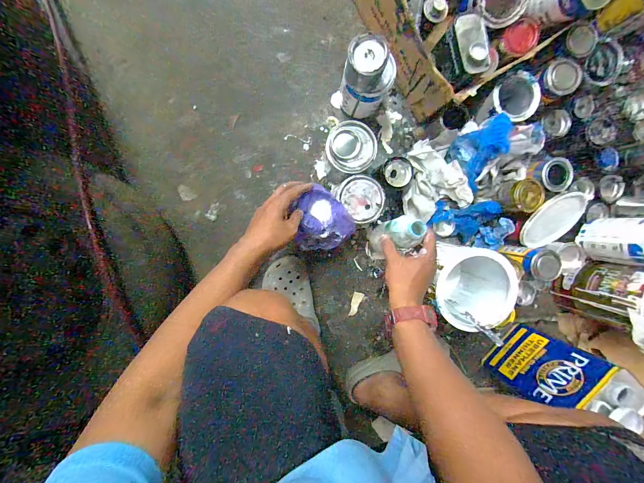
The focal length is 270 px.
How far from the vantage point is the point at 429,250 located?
1.521 feet

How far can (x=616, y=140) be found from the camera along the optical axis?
64.4 cm

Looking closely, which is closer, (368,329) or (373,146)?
(373,146)

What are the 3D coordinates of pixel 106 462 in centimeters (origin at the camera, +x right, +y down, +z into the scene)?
(-17.5, 18.0, 22.0)

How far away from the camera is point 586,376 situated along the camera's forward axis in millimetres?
542

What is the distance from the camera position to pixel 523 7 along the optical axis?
1.814 ft

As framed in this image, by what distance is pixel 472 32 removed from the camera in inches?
19.62

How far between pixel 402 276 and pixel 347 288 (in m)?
0.297

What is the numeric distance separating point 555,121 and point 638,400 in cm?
59.6

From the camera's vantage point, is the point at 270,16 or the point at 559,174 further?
the point at 270,16

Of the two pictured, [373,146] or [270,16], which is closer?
[373,146]

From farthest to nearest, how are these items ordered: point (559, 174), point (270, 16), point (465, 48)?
point (270, 16) → point (559, 174) → point (465, 48)

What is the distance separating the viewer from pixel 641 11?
0.608 m

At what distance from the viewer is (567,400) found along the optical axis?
53.7 cm

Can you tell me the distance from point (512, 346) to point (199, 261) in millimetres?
828

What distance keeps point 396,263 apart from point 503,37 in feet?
1.871

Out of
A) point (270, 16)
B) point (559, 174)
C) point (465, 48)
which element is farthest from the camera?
point (270, 16)

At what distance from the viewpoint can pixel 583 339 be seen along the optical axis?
709 millimetres

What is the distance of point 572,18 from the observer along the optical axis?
20.53 inches

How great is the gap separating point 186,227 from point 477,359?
83.9cm

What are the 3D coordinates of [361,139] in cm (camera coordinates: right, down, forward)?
(7.9, -20.7, 55.2)

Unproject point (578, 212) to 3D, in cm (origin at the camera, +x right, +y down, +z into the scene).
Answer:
(59.0, -6.6, 62.4)

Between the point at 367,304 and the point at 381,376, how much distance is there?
0.173 m
